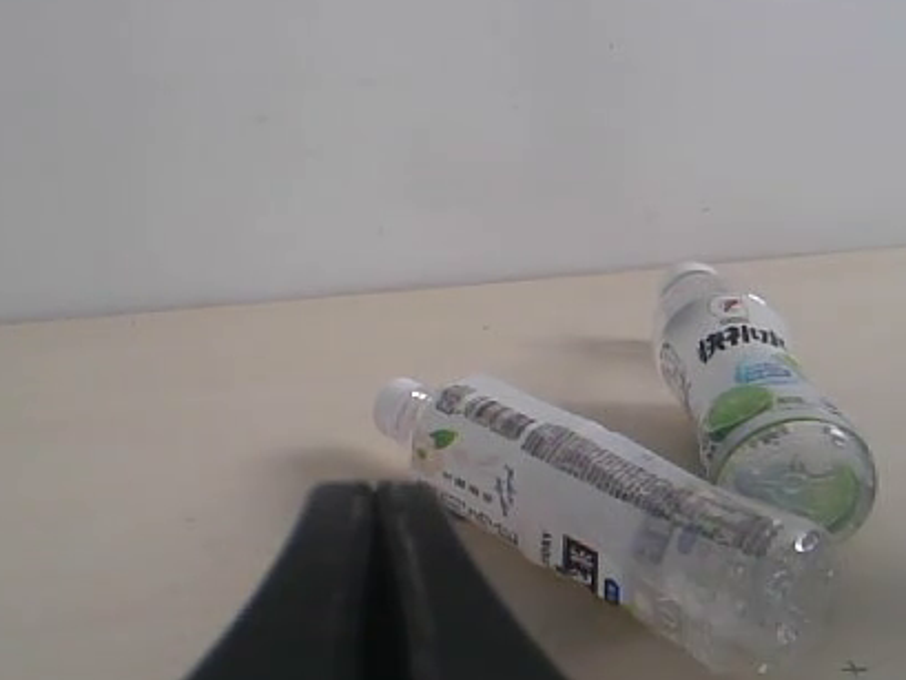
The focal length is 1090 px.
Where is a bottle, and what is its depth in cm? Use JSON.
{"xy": [727, 574], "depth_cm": 36.3}
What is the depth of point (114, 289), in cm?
70.0
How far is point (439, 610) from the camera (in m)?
0.088
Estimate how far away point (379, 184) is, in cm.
70.8
